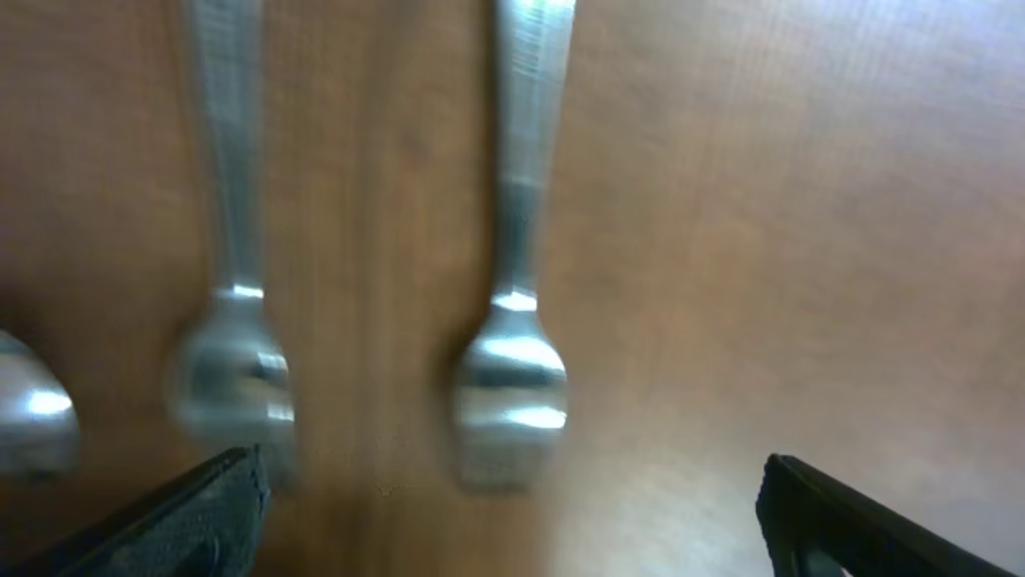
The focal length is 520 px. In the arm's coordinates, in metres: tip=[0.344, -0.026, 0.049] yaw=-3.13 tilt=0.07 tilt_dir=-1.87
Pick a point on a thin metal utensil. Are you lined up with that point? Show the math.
Thin metal utensil: at (510, 391)
Spot straight below the gripper: (504, 334)
Gap right in the picture ≈ 0.002 m
Gap up in the picture ≈ -0.019 m
Picture right, in the arm's axes = (cos(yaw), sin(yaw)) = (cos(-3.13), sin(-3.13)) = (-1.000, -0.012)
Picture up, in the arm's axes = (-sin(yaw), cos(yaw)) = (0.012, -1.000)
Move = gap right · picture right + gap up · picture up = 0.002 · (-1.000, -0.012) + (-0.019) · (0.012, -1.000) = (-0.002, 0.019) m
Target = tip + move = (0.344, -0.026) + (-0.002, 0.019) = (0.342, -0.007) m
Length of the move = √((-0.002)² + 0.019²) = 0.019 m
Lined up (within 0.02 m)? 0.019 < 0.02, so yes
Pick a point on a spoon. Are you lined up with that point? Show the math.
Spoon: at (37, 411)
Spot straight below the gripper: (504, 334)
Gap right in the picture ≈ -0.132 m
Gap up in the picture ≈ -0.019 m
Picture right, in the arm's axes = (cos(yaw), sin(yaw)) = (cos(-3.13), sin(-3.13)) = (-1.000, -0.012)
Picture up, in the arm's axes = (-sin(yaw), cos(yaw)) = (0.012, -1.000)
Move = gap right · picture right + gap up · picture up = -0.132 · (-1.000, -0.012) + (-0.019) · (0.012, -1.000) = (0.132, 0.021) m
Target = tip + move = (0.344, -0.026) + (0.132, 0.021) = (0.476, -0.005) m
Length of the move = √(0.132² + 0.021²) = 0.134 m
Lined up (within 0.02 m)? 0.134 ≥ 0.02, so no
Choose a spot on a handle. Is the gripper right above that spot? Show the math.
Handle: at (538, 74)
Spot straight below the gripper: (504, 334)
Gap right in the picture ≈ 0.009 m
Gap up in the picture ≈ 0.070 m
Picture right, in the arm's axes = (cos(yaw), sin(yaw)) = (cos(-3.13), sin(-3.13)) = (-1.000, -0.012)
Picture up, in the arm's axes = (-sin(yaw), cos(yaw)) = (0.012, -1.000)
Move = gap right · picture right + gap up · picture up = 0.009 · (-1.000, -0.012) + 0.070 · (0.012, -1.000) = (-0.008, -0.070) m
Target = tip + move = (0.344, -0.026) + (-0.008, -0.070) = (0.336, -0.096) m
Length of the move = √((-0.008)² + (-0.070)²) = 0.070 m
Lined up (within 0.02 m)? 0.070 ≥ 0.02, so no
